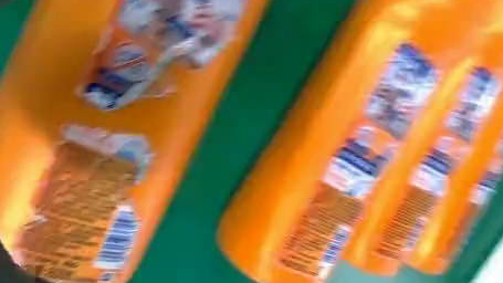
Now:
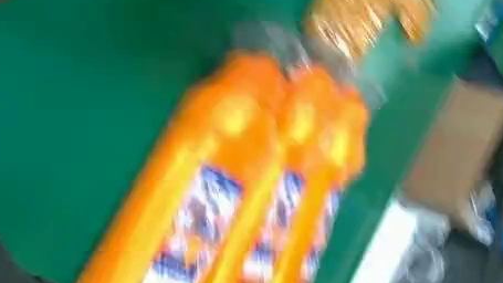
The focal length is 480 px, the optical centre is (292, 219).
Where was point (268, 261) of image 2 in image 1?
[444, 173]
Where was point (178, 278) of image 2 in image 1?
[356, 168]
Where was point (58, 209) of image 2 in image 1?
[245, 76]
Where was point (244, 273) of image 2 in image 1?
[419, 182]
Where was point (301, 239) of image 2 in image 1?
[481, 154]
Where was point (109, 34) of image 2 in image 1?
out of view
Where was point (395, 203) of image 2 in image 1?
out of view
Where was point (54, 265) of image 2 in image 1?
[234, 139]
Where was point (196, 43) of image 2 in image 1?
out of view
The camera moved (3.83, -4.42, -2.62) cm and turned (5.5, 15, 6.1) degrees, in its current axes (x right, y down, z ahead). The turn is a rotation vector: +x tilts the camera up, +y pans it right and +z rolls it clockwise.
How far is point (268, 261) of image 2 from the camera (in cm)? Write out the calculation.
Match in image 1: (444, 173)
Lens distortion: small
Corrected for the turn = (444, 173) rotated by (-5.5, -15, -6.1) degrees = (310, 212)
Disparity in y = 212 - 261 = -49 px
Pixels from centre = 212 - 219 = -7 px
Depth = (focal length × move down - pixels from centre × move ahead) / disparity = (480 × (-4.42) - (-7) × (-2.62)) / (-49) = (-2121.6 - 18.34) / (-49) = -2139.94 / (-49) = 43.7 cm
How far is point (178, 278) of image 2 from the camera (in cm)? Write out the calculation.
Match in image 1: (356, 168)
Lens distortion: small
Corrected for the turn = (356, 168) rotated by (-5.5, -15, -6.1) degrees = (226, 215)
Disparity in y = 215 - 278 = -63 px
Pixels from centre = 215 - 219 = -4 px
Depth = (focal length × move down - pixels from centre × move ahead) / disparity = (480 × (-4.42) - (-4) × (-2.62)) / (-63) = (-2121.6 - 10.48) / (-63) = -2132.08 / (-63) = 33.8 cm
